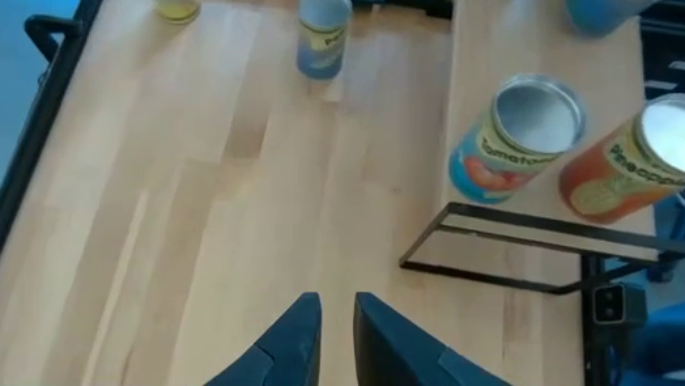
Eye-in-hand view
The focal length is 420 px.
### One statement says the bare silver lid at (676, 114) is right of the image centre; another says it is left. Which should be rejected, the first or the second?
the second

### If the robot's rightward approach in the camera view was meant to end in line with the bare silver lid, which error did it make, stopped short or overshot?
stopped short

